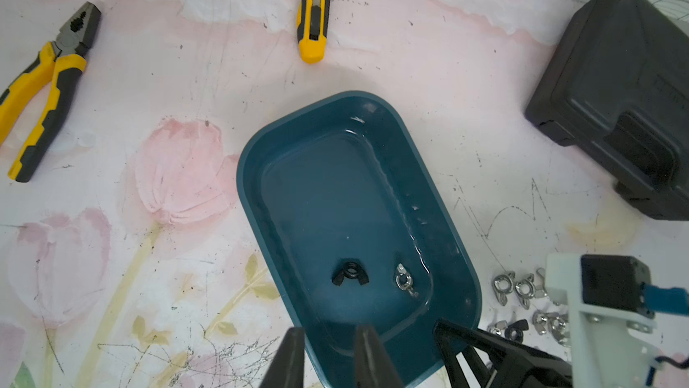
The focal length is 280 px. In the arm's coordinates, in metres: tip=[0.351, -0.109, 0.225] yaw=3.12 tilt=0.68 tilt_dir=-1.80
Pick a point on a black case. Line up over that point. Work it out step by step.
Black case: at (641, 114)
Going straight down, the gripper lands at: (299, 275)
Gap right in the image ≈ 0.384 m
Gap up in the image ≈ 0.163 m
Image right, in the arm's axes = (cos(yaw), sin(yaw)) = (cos(3.12), sin(3.12)) = (-1.000, 0.022)
Image up, in the arm's axes = (-sin(yaw), cos(yaw)) = (-0.022, -1.000)
Move = gap right × image right + gap up × image up = 0.384 × (-1.000, 0.022) + 0.163 × (-0.022, -1.000) = (-0.388, -0.155) m
Goal = tip + move = (0.351, -0.109) + (-0.388, -0.155) = (-0.037, -0.264) m
Length of the move = √((-0.388)² + (-0.155)²) = 0.418 m
Lined up to begin with (within 0.02 m)? 0.418 ≥ 0.02, so no
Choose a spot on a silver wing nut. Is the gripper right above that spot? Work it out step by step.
Silver wing nut: at (405, 279)
Going straight down, the gripper lands at: (299, 275)
Gap right in the image ≈ 0.118 m
Gap up in the image ≈ -0.007 m
Image right, in the arm's axes = (cos(yaw), sin(yaw)) = (cos(3.12), sin(3.12)) = (-1.000, 0.022)
Image up, in the arm's axes = (-sin(yaw), cos(yaw)) = (-0.022, -1.000)
Move = gap right × image right + gap up × image up = 0.118 × (-1.000, 0.022) + (-0.007) × (-0.022, -1.000) = (-0.118, 0.010) m
Goal = tip + move = (0.351, -0.109) + (-0.118, 0.010) = (0.233, -0.099) m
Length of the move = √((-0.118)² + 0.010²) = 0.118 m
Lined up (within 0.02 m)? 0.118 ≥ 0.02, so no
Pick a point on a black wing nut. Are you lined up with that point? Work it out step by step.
Black wing nut: at (351, 279)
Going straight down, the gripper lands at: (299, 275)
Gap right in the image ≈ 0.056 m
Gap up in the image ≈ -0.006 m
Image right, in the arm's axes = (cos(yaw), sin(yaw)) = (cos(3.12), sin(3.12)) = (-1.000, 0.022)
Image up, in the arm's axes = (-sin(yaw), cos(yaw)) = (-0.022, -1.000)
Move = gap right × image right + gap up × image up = 0.056 × (-1.000, 0.022) + (-0.006) × (-0.022, -1.000) = (-0.056, 0.007) m
Goal = tip + move = (0.351, -0.109) + (-0.056, 0.007) = (0.295, -0.102) m
Length of the move = √((-0.056)² + 0.007²) = 0.056 m
Lined up (within 0.02 m)? 0.056 ≥ 0.02, so no
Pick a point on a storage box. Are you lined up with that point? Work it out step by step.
Storage box: at (325, 184)
Going straight down, the gripper lands at: (299, 275)
Gap right in the image ≈ 0.028 m
Gap up in the image ≈ 0.092 m
Image right, in the arm's axes = (cos(yaw), sin(yaw)) = (cos(3.12), sin(3.12)) = (-1.000, 0.022)
Image up, in the arm's axes = (-sin(yaw), cos(yaw)) = (-0.022, -1.000)
Move = gap right × image right + gap up × image up = 0.028 × (-1.000, 0.022) + 0.092 × (-0.022, -1.000) = (-0.030, -0.091) m
Goal = tip + move = (0.351, -0.109) + (-0.030, -0.091) = (0.321, -0.200) m
Length of the move = √((-0.030)² + (-0.091)²) = 0.096 m
Lined up (within 0.02 m)? 0.096 ≥ 0.02, so no
